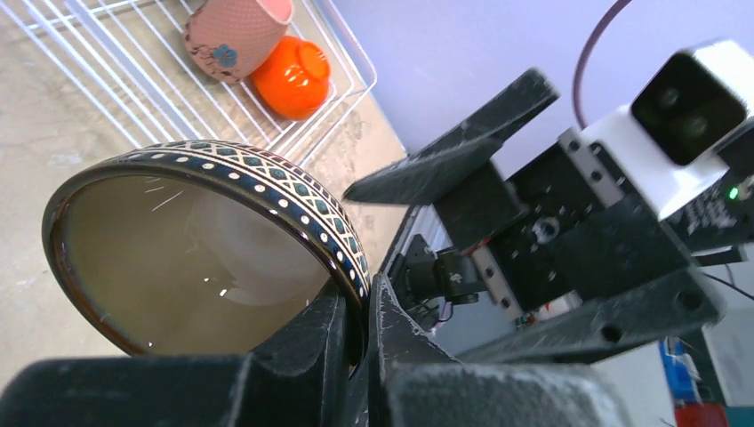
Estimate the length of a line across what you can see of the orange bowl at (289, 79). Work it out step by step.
Actual size ≈ 9.9 cm
Edge pixels: (270, 107), (321, 49)
Apparent size = sqrt((321 - 270)^2 + (107 - 49)^2) = 77 px
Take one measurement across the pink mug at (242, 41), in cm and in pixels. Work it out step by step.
Actual size ≈ 10.4 cm
Edge pixels: (185, 41), (278, 41)
Apparent size = 278 - 185 = 93 px
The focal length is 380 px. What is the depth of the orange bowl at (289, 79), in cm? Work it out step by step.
Depth = focal length * actual size / apparent size = 380 * 9.9 / 77 = 48.9 cm
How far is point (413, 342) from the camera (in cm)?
8.0
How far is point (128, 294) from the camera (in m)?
0.156
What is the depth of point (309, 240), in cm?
10.7
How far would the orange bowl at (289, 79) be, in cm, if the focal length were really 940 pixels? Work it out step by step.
Depth = focal length * actual size / apparent size = 940 * 9.9 / 77 = 120.9 cm
